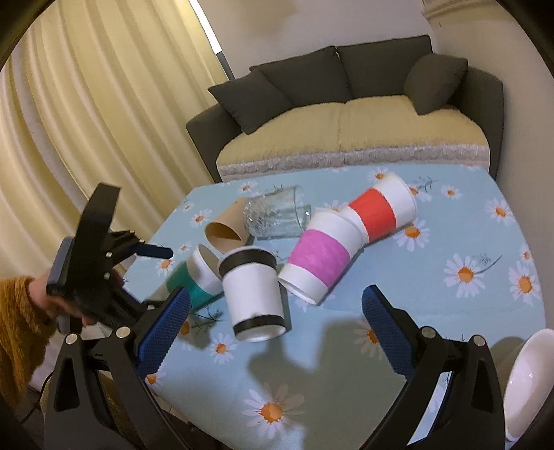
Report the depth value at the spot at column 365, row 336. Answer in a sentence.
It's about 0.18 metres away.
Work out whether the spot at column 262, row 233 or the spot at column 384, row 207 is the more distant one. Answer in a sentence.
It would be the spot at column 262, row 233.
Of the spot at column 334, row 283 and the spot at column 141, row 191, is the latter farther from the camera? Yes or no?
yes
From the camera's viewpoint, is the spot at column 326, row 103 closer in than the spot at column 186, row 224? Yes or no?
no
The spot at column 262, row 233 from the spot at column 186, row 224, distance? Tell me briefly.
Close to 0.25 metres.
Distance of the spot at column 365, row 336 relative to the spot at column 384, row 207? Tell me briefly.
Best guess: 0.15 metres.
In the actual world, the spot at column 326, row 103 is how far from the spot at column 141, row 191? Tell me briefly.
About 1.03 metres.
